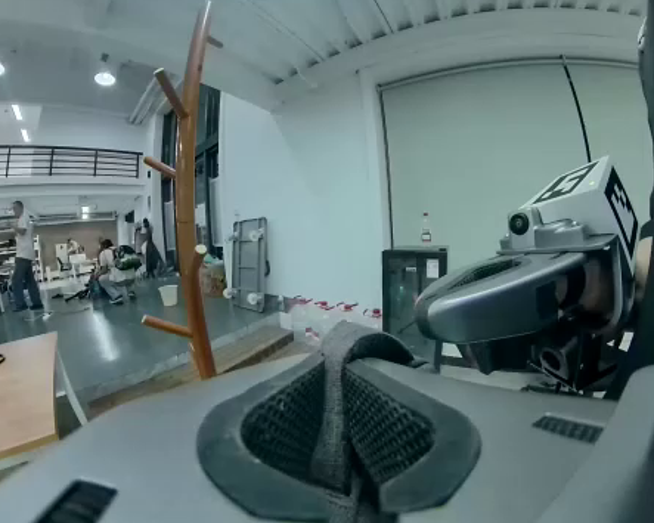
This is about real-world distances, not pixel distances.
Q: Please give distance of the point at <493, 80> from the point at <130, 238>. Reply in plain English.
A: distance from the point at <493, 80> to the point at <130, 238> is roughly 6.56 m
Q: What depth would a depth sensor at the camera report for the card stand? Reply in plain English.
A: I can't spot any card stand.
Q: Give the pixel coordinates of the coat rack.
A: <186, 241>
